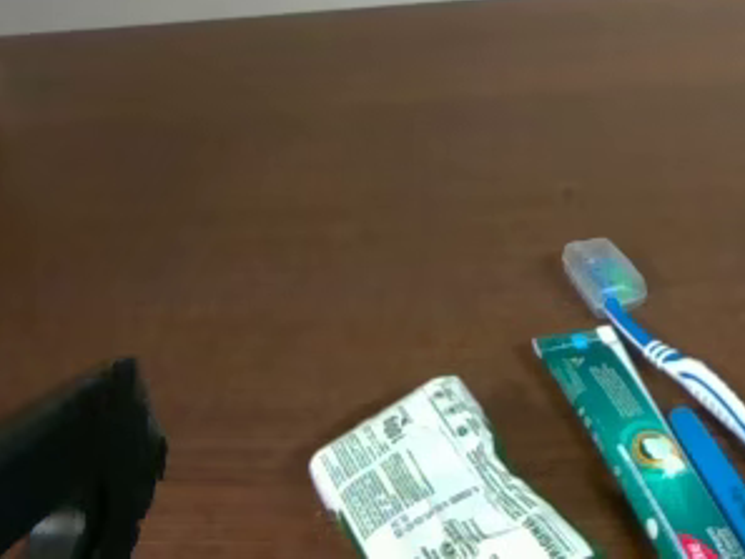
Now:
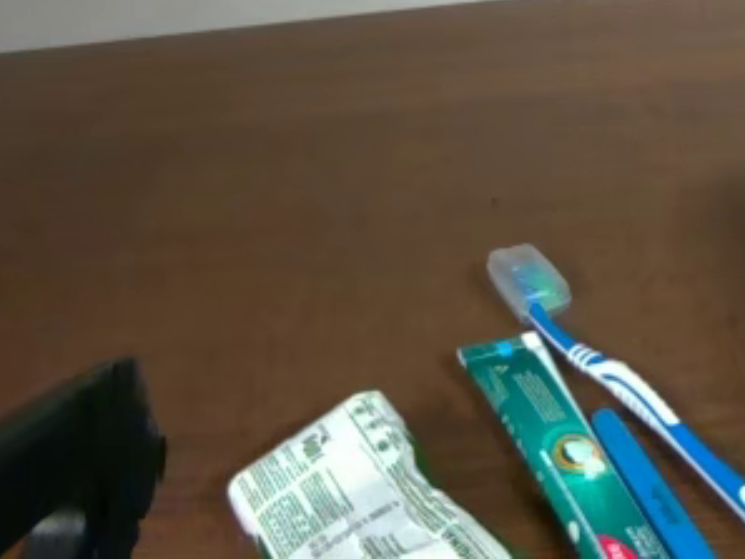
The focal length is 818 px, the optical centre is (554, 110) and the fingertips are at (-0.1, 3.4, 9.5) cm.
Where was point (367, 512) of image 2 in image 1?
[448, 496]
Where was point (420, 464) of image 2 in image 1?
[499, 452]
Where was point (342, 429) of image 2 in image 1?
[422, 413]
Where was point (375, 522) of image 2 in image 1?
[455, 506]
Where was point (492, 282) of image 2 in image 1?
[568, 273]
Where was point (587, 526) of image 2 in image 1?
[666, 524]
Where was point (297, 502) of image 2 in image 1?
[379, 481]
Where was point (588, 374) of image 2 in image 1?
[664, 371]
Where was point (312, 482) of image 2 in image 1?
[393, 462]
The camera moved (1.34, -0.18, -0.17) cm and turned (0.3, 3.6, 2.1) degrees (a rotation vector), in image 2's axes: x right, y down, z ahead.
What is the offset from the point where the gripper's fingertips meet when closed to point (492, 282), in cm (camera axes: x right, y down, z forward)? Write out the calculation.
Match in image 1: (568, 273)
Lens distortion: small
With the camera's turn undone = (568, 273) rotated by (-0.3, -3.6, -2.1) degrees = (523, 278)
Disparity in x = 523 - 492 = 31 px
Pixels from centre = 523 - 554 = -31 px
Depth = (focal length * move right - pixels from centre * move ahead) / disparity = (818 * 1.34 - (-31) * (-0.17)) / 31 = (1096.12 - 5.27) / 31 = 1090.85 / 31 = 35.2 cm
Right of the camera = (x - centre x) * depth / focal length = (492 - 554) * 35.2 / 818 = -2.7 cm
Down from the camera = (y - centre y) * depth / focal length = (282 - 110) * 35.2 / 818 = 7.4 cm
From the fingertips = (right, down, depth) - fingertips = (-2.7, 7.4, 35.2) - (-0.1, 3.4, 9.5) = (-2.6, 4.0, 25.7) cm
Is that point where the fingertips would close? no
